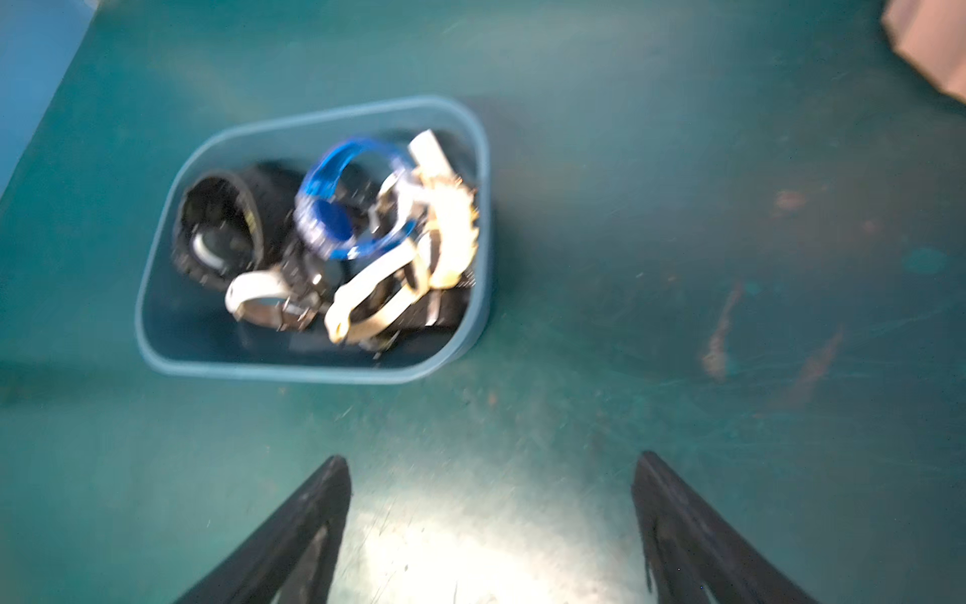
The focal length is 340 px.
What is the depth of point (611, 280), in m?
0.23
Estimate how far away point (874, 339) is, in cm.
18.6
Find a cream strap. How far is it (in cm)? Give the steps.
Position in the image: (353, 292)
Edges: (328, 334), (423, 260)
Size in the image = sqrt((423 - 328)^2 + (334 - 260)^2) = 120 px
Actual size: about 7.6 cm
Depth = focal length * actual size / size in the image = 340 * 7.6 / 120 = 21.5 cm
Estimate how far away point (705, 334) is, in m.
0.21
